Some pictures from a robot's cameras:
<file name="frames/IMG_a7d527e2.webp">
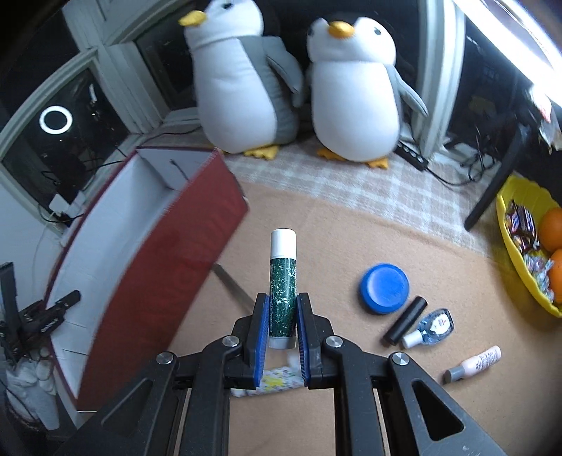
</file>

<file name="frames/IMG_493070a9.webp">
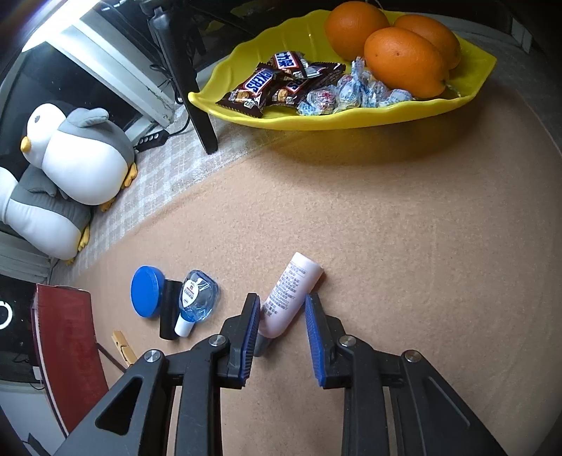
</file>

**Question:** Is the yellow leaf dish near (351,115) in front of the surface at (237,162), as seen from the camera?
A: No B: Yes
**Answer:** B

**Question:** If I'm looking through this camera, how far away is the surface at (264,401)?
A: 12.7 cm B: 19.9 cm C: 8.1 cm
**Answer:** A

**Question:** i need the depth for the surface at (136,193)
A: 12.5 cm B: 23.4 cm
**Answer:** B

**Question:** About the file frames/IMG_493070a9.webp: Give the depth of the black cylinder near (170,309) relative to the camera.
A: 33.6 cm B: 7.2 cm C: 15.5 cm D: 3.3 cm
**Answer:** C

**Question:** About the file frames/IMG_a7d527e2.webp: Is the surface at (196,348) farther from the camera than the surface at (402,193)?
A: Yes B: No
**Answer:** B

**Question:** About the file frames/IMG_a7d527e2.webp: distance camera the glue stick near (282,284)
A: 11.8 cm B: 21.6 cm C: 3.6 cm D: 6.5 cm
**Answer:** A

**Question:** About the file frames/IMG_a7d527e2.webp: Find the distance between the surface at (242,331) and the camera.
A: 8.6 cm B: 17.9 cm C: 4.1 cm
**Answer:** A

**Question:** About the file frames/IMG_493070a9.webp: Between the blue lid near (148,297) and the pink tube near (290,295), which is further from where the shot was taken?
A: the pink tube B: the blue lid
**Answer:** B

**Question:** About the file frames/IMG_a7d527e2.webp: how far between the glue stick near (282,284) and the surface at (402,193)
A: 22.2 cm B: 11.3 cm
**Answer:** A

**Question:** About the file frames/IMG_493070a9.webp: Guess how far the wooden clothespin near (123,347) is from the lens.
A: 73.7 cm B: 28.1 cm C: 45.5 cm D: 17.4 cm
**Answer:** D

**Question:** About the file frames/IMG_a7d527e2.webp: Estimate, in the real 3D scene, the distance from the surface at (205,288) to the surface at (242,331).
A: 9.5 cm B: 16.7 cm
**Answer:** B

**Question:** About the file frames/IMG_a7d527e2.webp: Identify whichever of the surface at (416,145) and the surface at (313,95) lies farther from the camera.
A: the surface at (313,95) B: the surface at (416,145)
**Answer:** B

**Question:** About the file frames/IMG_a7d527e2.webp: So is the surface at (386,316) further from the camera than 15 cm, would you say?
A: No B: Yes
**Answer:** B

